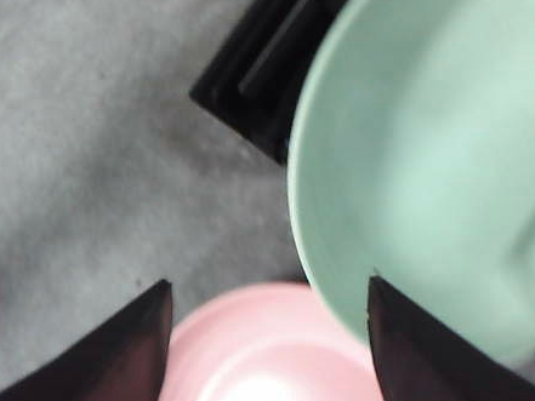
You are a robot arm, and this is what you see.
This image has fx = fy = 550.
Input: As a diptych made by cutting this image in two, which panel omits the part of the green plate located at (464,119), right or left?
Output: left
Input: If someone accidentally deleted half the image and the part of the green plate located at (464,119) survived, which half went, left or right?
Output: left
